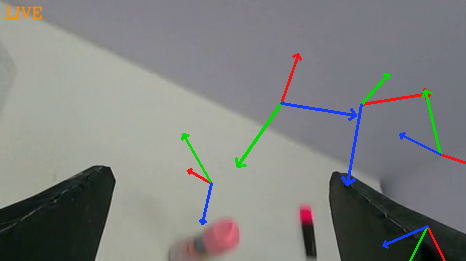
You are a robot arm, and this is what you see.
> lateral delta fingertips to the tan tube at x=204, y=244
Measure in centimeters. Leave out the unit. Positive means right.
-3.5
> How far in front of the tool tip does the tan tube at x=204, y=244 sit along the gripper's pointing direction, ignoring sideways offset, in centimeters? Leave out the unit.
14.0
